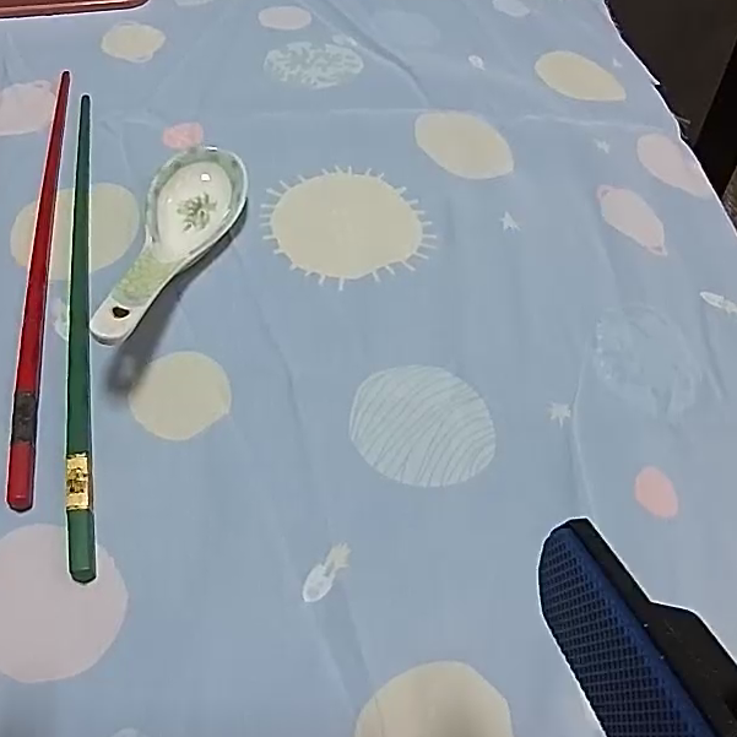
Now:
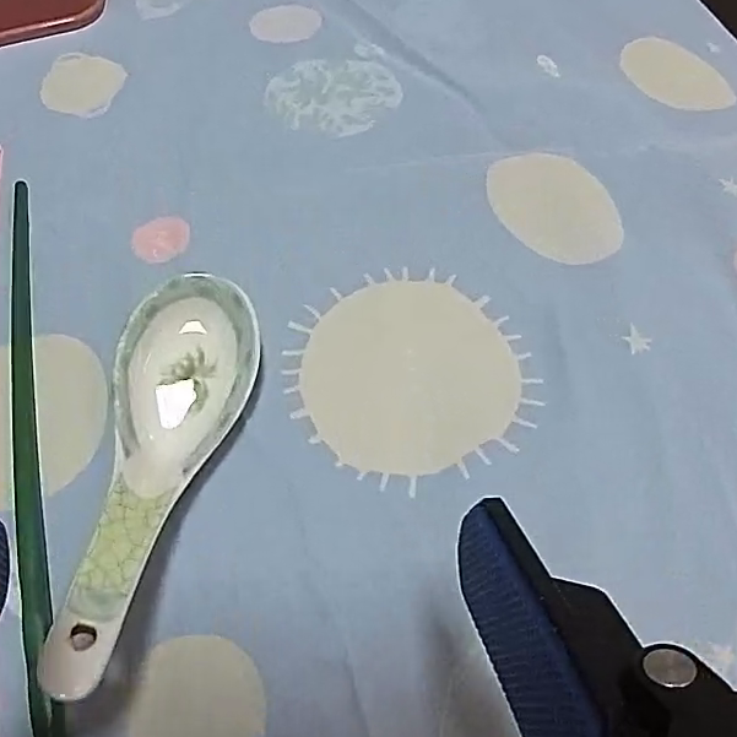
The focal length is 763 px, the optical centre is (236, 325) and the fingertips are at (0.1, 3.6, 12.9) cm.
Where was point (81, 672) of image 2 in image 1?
[117, 327]
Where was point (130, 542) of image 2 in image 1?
[153, 278]
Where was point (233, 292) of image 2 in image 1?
[233, 159]
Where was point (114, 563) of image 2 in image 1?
[142, 285]
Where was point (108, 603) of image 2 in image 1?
[136, 299]
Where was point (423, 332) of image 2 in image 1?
[358, 203]
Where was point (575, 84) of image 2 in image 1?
[496, 75]
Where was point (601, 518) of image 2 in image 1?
[473, 321]
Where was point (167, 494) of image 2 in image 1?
[178, 262]
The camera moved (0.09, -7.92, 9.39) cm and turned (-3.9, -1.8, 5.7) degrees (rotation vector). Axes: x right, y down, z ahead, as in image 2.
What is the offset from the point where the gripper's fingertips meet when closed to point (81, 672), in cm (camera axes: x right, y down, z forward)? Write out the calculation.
Match in image 1: (117, 327)
Lens distortion: too large to triangulate
Depth ≈ 13.5 cm
Right of the camera ≈ -3.0 cm
Down from the camera ≈ 6.7 cm
From the fingertips = (right, down, depth) − fingertips = (-3.0, 6.7, 13.5) − (0.1, 3.6, 12.9) = (-3.1, 3.1, 0.6) cm
Is that point where the fingertips would close? no
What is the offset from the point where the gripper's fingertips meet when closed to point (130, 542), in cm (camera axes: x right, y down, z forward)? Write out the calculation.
Match in image 1: (153, 278)
Lens distortion: small
Corrected for the turn = (153, 278) rotated by (3.9, 1.8, -5.7) degrees = (170, 233)
Shift in y = 233 − 542 = -309 px
Pixels from centre = 233 − 325 = -92 px
Depth = (focal length × move down − pixels from centre × move ahead) ÷ shift = (763 × (-7.92) − (-92) × 9.39) ÷ (-309) = (-6042.96 − (-863.88)) ÷ (-309) = -5179.08 ÷ (-309) = 16.8 cm
Right of the camera = (x − centre x) × depth ÷ focal length = (130 − 236) × 16.8 ÷ 763 = -2.3 cm
Down from the camera = (y − centre y) × depth ÷ focal length = (542 − 325) × 16.8 ÷ 763 = 4.8 cm
From the fingertips = (right, down, depth) − fingertips = (-2.3, 4.8, 16.8) − (0.1, 3.6, 12.9) = (-2.4, 1.2, 3.9) cm
Is that point where the fingertips would close? no
